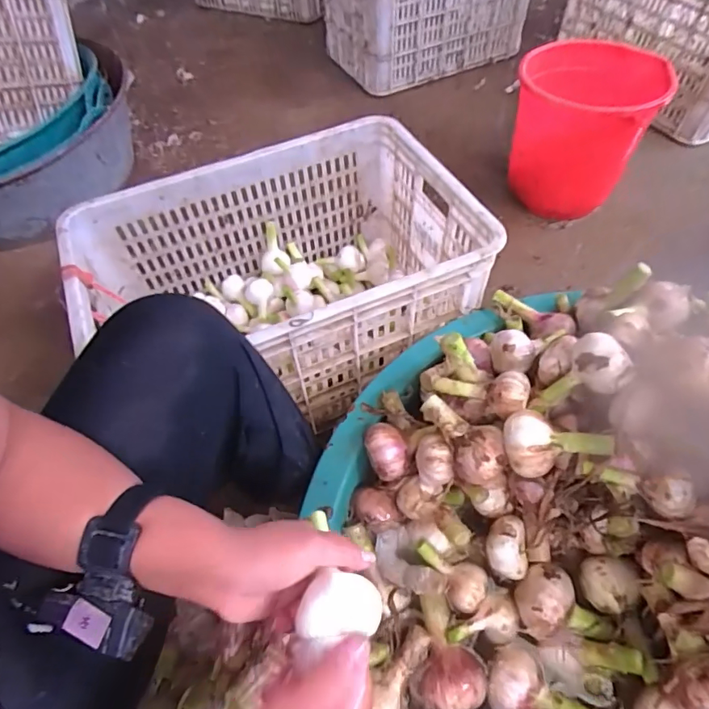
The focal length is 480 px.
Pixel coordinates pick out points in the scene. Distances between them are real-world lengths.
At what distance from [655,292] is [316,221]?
22.33 inches

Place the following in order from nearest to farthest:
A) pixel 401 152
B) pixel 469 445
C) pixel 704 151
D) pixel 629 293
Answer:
pixel 469 445 < pixel 629 293 < pixel 401 152 < pixel 704 151

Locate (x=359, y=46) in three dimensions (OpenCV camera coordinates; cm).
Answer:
(1.5, -90.0, 140.1)

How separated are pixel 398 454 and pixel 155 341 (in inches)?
10.35

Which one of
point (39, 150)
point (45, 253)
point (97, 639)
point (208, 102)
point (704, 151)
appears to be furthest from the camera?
point (208, 102)

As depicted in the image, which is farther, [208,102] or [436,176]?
[208,102]

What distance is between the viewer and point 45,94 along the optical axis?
100.3cm

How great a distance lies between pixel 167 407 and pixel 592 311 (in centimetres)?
50.1

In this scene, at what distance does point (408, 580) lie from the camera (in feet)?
1.57

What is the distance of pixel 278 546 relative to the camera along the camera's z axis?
1.087 ft

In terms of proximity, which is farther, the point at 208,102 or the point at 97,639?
the point at 208,102

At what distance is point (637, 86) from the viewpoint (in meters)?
0.98

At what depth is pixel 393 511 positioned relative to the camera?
0.52m

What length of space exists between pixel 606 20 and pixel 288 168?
106.5 cm

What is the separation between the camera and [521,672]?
0.44 m

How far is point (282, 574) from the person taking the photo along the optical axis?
329mm

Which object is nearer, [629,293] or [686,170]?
[629,293]

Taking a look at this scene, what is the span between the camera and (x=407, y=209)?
0.85m

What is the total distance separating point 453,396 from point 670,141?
115.1 cm

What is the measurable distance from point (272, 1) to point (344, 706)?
2.12 m

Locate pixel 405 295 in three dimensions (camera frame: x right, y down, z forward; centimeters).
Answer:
(6.4, -7.4, 59.7)

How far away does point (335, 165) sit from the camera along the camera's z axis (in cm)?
82.1

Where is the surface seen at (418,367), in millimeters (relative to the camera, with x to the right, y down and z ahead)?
(79, 15, 588)
